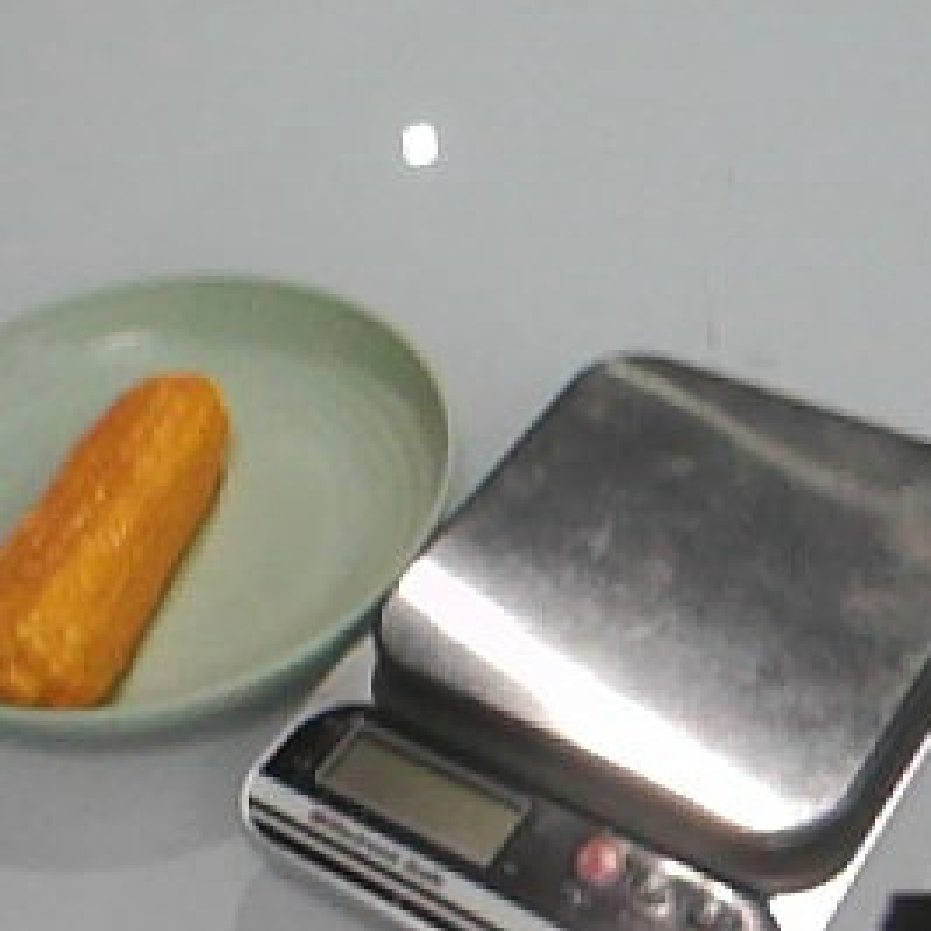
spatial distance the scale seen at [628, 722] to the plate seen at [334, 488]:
15.6 cm
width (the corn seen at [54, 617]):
4.4 cm
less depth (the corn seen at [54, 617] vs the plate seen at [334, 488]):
the corn
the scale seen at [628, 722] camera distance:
42.6 cm
